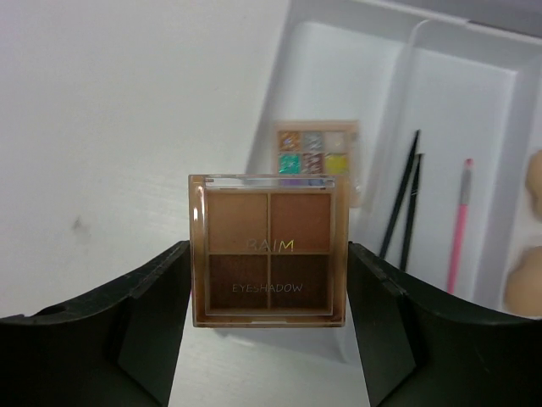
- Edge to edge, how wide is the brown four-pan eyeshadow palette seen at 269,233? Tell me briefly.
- About 6.3 centimeters.
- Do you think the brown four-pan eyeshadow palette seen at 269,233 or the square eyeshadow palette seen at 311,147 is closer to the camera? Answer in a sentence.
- The brown four-pan eyeshadow palette is the nearer one.
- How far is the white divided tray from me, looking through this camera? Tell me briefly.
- Depth: 27.9 centimeters.
